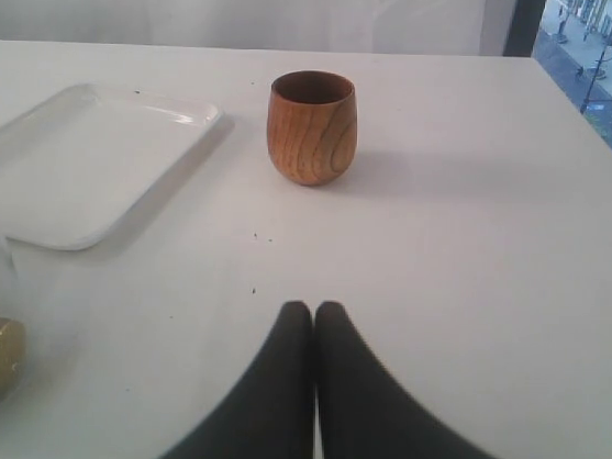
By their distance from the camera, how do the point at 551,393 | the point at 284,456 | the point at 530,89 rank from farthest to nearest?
the point at 530,89 → the point at 551,393 → the point at 284,456

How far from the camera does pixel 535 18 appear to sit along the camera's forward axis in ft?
2.725

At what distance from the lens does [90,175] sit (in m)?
0.463

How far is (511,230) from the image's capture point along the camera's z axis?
0.422 metres

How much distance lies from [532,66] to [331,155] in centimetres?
41.8

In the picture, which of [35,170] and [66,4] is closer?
[35,170]

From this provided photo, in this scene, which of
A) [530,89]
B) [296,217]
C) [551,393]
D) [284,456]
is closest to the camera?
[284,456]

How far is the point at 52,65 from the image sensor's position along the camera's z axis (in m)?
0.661

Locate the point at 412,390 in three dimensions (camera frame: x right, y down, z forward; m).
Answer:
(0.058, 0.088, 0.301)

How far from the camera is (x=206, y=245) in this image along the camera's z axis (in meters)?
0.394

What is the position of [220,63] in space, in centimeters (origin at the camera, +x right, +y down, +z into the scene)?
(-10.9, -21.2, 68.4)

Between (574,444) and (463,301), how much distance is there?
104 millimetres

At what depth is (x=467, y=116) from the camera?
1.900 feet

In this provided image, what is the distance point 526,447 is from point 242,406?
24.7cm

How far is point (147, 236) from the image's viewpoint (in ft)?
1.313

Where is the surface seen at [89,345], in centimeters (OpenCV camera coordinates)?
(-12.6, 6.8, 31.9)

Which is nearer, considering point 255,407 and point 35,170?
point 255,407

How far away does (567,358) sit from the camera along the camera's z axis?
1.059ft

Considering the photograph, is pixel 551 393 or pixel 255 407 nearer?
pixel 255 407

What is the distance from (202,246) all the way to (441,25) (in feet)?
1.712

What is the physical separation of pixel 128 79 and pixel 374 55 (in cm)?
31.8

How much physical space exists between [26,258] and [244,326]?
0.547 ft

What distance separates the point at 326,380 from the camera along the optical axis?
88 millimetres
